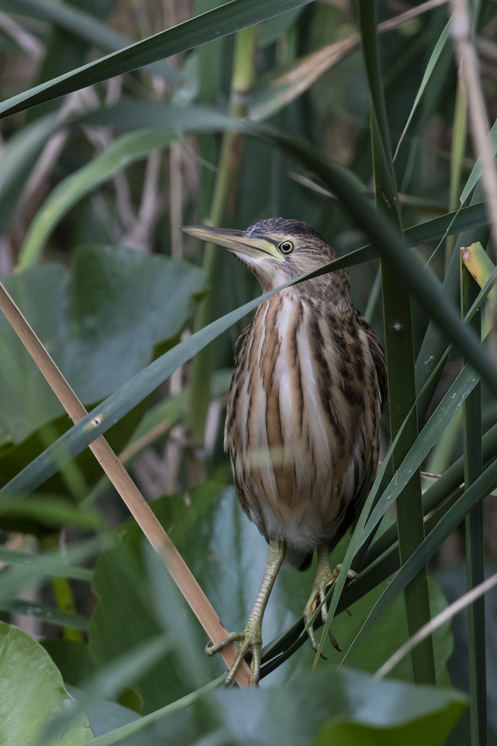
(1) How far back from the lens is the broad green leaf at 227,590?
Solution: 815 millimetres or so.
